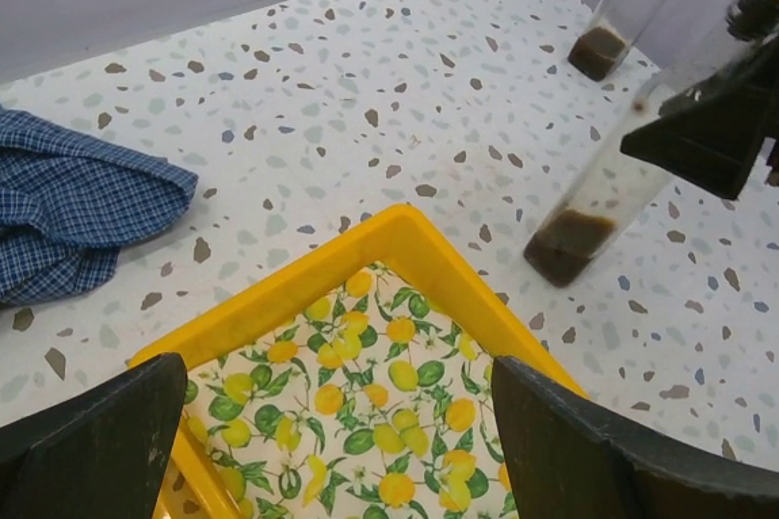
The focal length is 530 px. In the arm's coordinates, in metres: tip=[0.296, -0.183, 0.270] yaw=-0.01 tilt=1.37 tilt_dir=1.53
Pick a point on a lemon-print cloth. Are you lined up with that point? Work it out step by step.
Lemon-print cloth: pixel (347, 427)
Going straight down, the gripper lands at: (301, 490)
Gap right in the picture: about 0.031 m
Gap up in the picture: about 0.042 m
Picture right, in the arm's axes = (cos(yaw), sin(yaw)) = (cos(-0.01), sin(-0.01)) = (1.000, -0.010)
Picture up, in the arm's axes = (-sin(yaw), cos(yaw)) = (0.010, 1.000)
Move = gap right * picture right + gap up * picture up = 0.031 * (1.000, -0.010) + 0.042 * (0.010, 1.000) = (0.031, 0.042) m
Target = tip + move = (0.296, -0.183) + (0.031, 0.042) = (0.327, -0.141) m
Length of the move = sqrt(0.031^2 + 0.042^2) = 0.052 m
Lined up (within 0.02 m)? 0.052 >= 0.02, so no
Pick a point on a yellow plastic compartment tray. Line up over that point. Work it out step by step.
Yellow plastic compartment tray: pixel (398, 237)
Going straight down, the gripper lands at: (301, 490)
Gap right in the picture: about 0.068 m
Gap up in the picture: about 0.192 m
Picture right, in the arm's axes = (cos(yaw), sin(yaw)) = (cos(-0.01), sin(-0.01)) = (1.000, -0.010)
Picture up, in the arm's axes = (-sin(yaw), cos(yaw)) = (0.010, 1.000)
Move = gap right * picture right + gap up * picture up = 0.068 * (1.000, -0.010) + 0.192 * (0.010, 1.000) = (0.070, 0.191) m
Target = tip + move = (0.296, -0.183) + (0.070, 0.191) = (0.366, 0.008) m
Length of the move = sqrt(0.070^2 + 0.191^2) = 0.203 m
Lined up before the move (within 0.02 m)? 0.203 >= 0.02, so no
